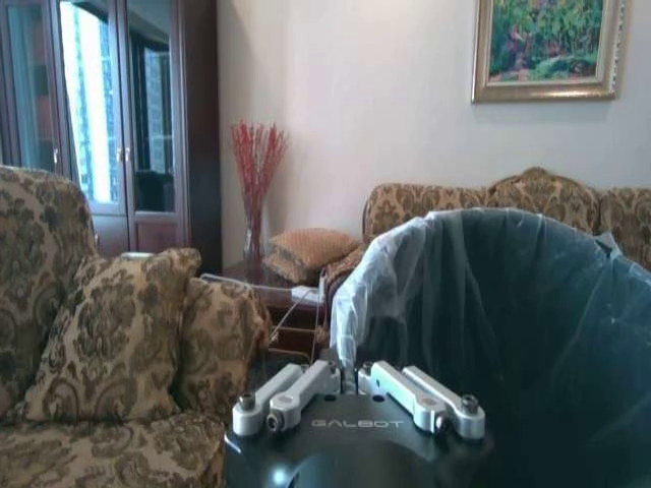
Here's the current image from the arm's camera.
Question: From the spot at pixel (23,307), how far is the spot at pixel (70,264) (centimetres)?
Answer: In the real scene, the spot at pixel (23,307) and the spot at pixel (70,264) are separated by 17.4 centimetres, point to point.

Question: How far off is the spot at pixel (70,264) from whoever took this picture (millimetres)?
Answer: The camera sees the spot at pixel (70,264) at a depth of 1126 millimetres.

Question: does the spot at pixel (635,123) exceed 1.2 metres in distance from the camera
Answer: Yes

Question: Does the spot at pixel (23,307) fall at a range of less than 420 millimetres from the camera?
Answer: No

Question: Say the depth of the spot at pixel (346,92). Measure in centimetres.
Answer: From where the picture was taken, the spot at pixel (346,92) is about 238.9 centimetres away.

